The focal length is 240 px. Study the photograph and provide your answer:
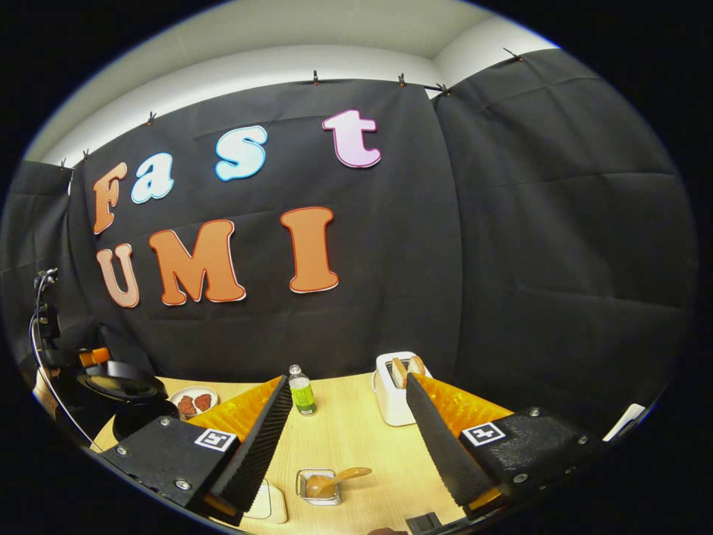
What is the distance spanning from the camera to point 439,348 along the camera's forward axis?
0.913 m

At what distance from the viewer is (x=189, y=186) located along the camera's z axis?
25.86 inches

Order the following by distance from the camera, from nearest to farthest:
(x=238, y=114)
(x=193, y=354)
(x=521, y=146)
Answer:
(x=521, y=146), (x=238, y=114), (x=193, y=354)

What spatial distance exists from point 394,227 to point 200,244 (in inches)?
26.87

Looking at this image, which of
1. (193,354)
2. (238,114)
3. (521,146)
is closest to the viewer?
(521,146)

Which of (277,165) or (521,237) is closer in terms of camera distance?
(521,237)

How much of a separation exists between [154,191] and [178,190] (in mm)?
132

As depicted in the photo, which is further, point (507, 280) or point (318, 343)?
point (318, 343)

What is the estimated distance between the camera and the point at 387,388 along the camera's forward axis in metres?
0.492

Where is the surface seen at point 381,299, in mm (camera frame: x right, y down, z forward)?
(89, 127, 834)

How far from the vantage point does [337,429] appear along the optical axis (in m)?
0.512

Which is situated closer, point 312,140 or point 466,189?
point 312,140

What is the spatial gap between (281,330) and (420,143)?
949mm

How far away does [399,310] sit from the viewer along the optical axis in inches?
33.61

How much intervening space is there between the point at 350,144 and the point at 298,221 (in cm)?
36.3

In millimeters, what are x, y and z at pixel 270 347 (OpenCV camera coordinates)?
(-313, 334, 791)

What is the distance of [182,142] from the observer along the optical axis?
62.0cm

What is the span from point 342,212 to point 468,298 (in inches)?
23.50

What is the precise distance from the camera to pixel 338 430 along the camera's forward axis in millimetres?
510

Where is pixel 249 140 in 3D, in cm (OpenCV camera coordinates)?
(-37.4, -52.1, 67.5)

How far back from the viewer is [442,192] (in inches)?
32.30

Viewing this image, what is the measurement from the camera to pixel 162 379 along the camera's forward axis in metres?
0.716

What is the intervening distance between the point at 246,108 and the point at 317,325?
3.245 feet
